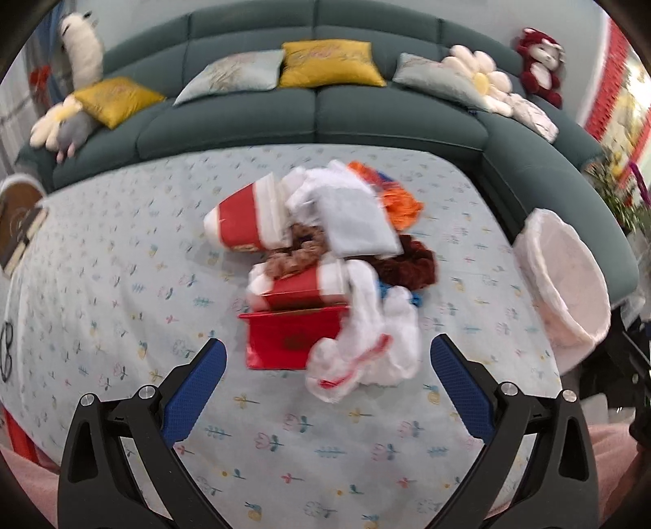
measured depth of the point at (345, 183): 288 millimeters.
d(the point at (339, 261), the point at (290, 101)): 780 millimeters.
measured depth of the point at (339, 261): 211 millimeters.
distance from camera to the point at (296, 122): 736 millimeters.
